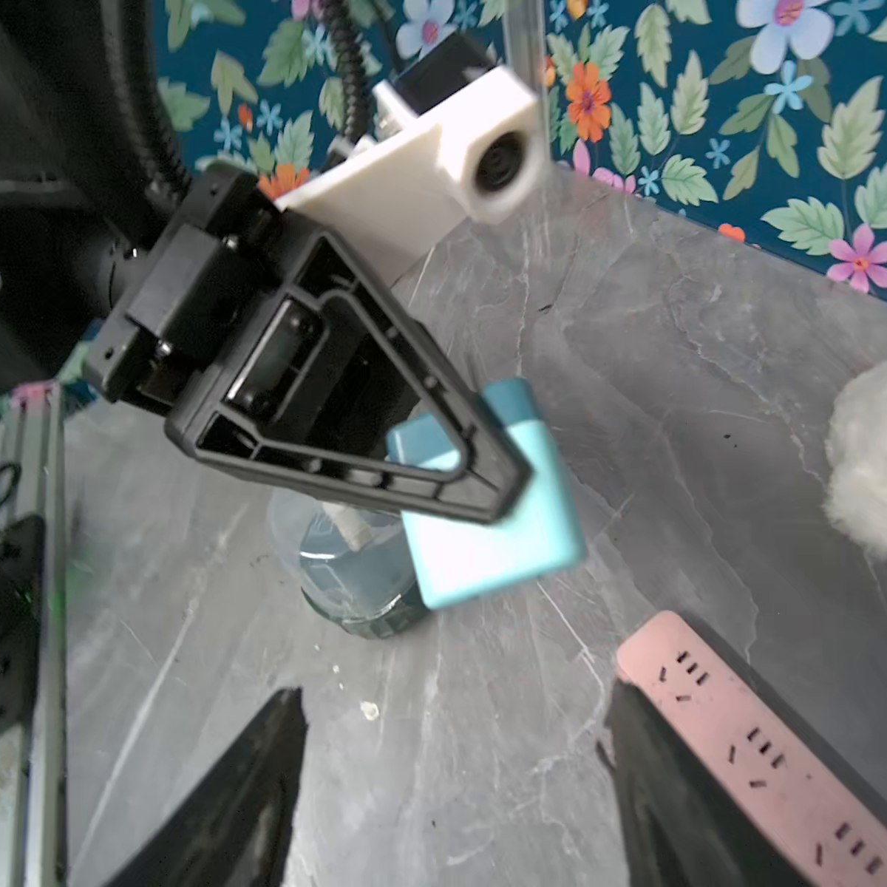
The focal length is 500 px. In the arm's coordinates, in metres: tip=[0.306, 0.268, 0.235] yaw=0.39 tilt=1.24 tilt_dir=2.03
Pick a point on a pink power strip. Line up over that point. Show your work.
Pink power strip: pixel (769, 760)
Where the gripper would land: (526, 863)
Offset right in the image ≈ 0.119 m
Offset up in the image ≈ 0.032 m
Image right, in the arm's axes = (cos(yaw), sin(yaw)) = (cos(0.39), sin(0.39)) = (0.925, 0.380)
Image up, in the arm's axes = (-sin(yaw), cos(yaw)) = (-0.380, 0.925)
Move = offset right × image right + offset up × image up = 0.119 × (0.925, 0.380) + 0.032 × (-0.380, 0.925) = (0.098, 0.075) m
Target = tip + move = (0.306, 0.268) + (0.098, 0.075) = (0.404, 0.343) m
Distance to move = √(0.098² + 0.075²) = 0.123 m
Lined up before the move (within 0.02 m)? 0.123 ≥ 0.02, so no
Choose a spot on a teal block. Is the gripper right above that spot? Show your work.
Teal block: pixel (484, 554)
Where the gripper would land: (526, 863)
Offset right in the image ≈ 0.010 m, ignoring height (the point only appears left of the landing spot because of the viewpoint)
Offset up in the image ≈ 0.029 m
Image right, in the arm's axes = (cos(yaw), sin(yaw)) = (cos(0.39), sin(0.39)) = (0.925, 0.380)
Image up, in the arm's axes = (-sin(yaw), cos(yaw)) = (-0.380, 0.925)
Move = offset right × image right + offset up × image up = 0.010 × (0.925, 0.380) + 0.029 × (-0.380, 0.925) = (-0.002, 0.031) m
Target = tip + move = (0.306, 0.268) + (-0.002, 0.031) = (0.304, 0.299) m
Distance to move = √((-0.002)² + 0.031²) = 0.031 m
Lined up (within 0.02 m)? 0.031 ≥ 0.02, so no
